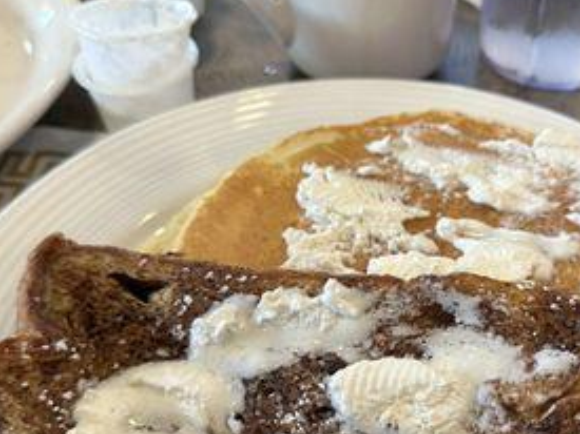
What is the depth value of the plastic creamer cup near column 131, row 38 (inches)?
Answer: approx. 14.6in
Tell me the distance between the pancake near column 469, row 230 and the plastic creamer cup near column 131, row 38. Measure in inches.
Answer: approx. 5.0in
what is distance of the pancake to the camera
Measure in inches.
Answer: approx. 12.8in
